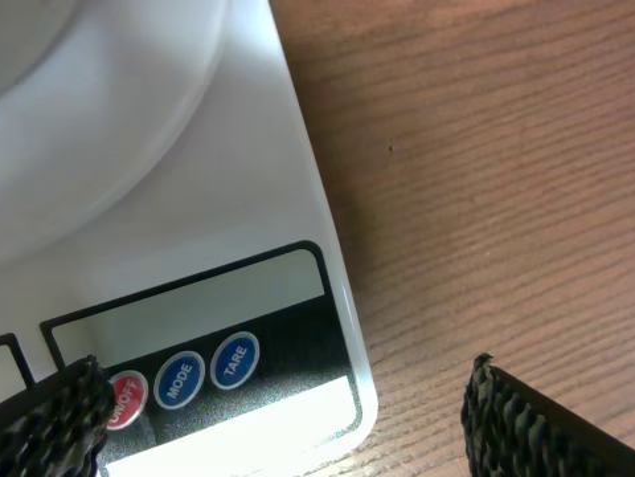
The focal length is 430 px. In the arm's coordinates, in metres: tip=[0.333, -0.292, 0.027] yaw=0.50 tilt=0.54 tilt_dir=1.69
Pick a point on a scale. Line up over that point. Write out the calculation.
Scale: pixel (263, 199)
Where the gripper would land: (274, 372)
Offset right in the image ≈ -0.005 m
Offset up in the image ≈ 0.044 m
Image right, in the arm's axes = (cos(yaw), sin(yaw)) = (cos(0.50), sin(0.50)) = (0.878, 0.479)
Image up, in the arm's axes = (-sin(yaw), cos(yaw)) = (-0.479, 0.878)
Move = offset right · image right + offset up · image up = -0.005 · (0.878, 0.479) + 0.044 · (-0.479, 0.878) = (-0.025, 0.036) m
New position = tip + move = (0.333, -0.292) + (-0.025, 0.036) = (0.308, -0.256) m
Length of the move = √((-0.025)² + 0.036²) = 0.044 m
Lined up already (within 0.02 m)? 0.044 ≥ 0.02, so no
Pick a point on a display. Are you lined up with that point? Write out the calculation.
Display: pixel (189, 304)
Where the gripper would land: (274, 372)
Offset right in the image ≈ -0.022 m
Offset up in the image ≈ 0.018 m
Image right, in the arm's axes = (cos(yaw), sin(yaw)) = (cos(0.50), sin(0.50)) = (0.878, 0.479)
Image up, in the arm's axes = (-sin(yaw), cos(yaw)) = (-0.479, 0.878)
Move = offset right · image right + offset up · image up = -0.022 · (0.878, 0.479) + 0.018 · (-0.479, 0.878) = (-0.028, 0.005) m
New position = tip + move = (0.333, -0.292) + (-0.028, 0.005) = (0.305, -0.287) m
Length of the move = √((-0.028)² + 0.005²) = 0.028 m
Lined up (within 0.02 m)? 0.028 ≥ 0.02, so no
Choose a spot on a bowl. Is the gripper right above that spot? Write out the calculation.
Bowl: pixel (25, 106)
Where the gripper would land: (274, 372)
Offset right in the image ≈ -0.053 m
Offset up in the image ≈ 0.057 m
Image right, in the arm's axes = (cos(yaw), sin(yaw)) = (cos(0.50), sin(0.50)) = (0.878, 0.479)
Image up, in the arm's axes = (-sin(yaw), cos(yaw)) = (-0.479, 0.878)
Move = offset right · image right + offset up · image up = -0.053 · (0.878, 0.479) + 0.057 · (-0.479, 0.878) = (-0.074, 0.025) m
New position = tip + move = (0.333, -0.292) + (-0.074, 0.025) = (0.259, -0.267) m
Length of the move = √((-0.074)² + 0.025²) = 0.078 m
Lined up (within 0.02 m)? 0.078 ≥ 0.02, so no
